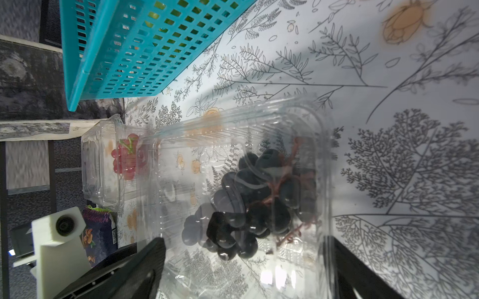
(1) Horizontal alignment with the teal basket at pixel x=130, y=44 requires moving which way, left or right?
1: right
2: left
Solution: 2: left
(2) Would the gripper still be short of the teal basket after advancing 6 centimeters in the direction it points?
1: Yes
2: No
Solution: 1: Yes
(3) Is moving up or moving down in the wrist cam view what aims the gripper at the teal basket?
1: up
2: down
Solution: 1: up
